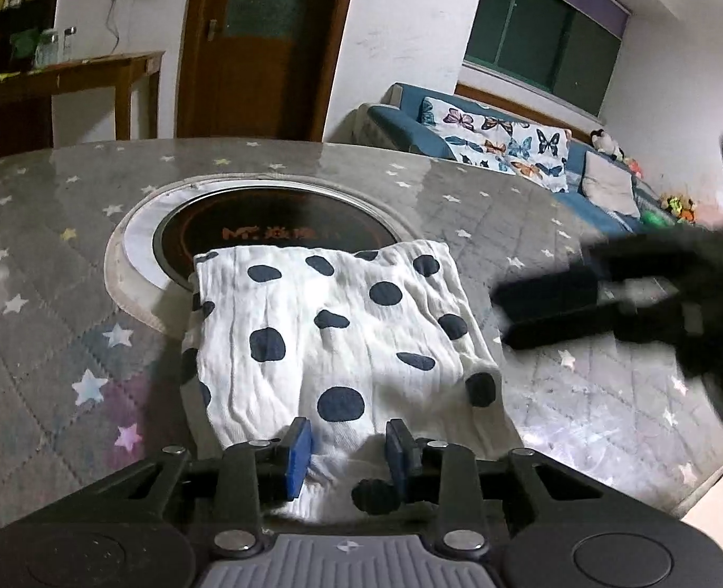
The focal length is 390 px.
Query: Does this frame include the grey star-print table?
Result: Yes.
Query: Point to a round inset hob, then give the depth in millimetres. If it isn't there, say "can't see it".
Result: 262,230, 351 millimeters
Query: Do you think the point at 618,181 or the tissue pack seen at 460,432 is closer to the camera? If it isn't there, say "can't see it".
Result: can't see it
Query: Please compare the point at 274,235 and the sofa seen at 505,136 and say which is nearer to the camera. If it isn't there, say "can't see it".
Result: The point at 274,235.
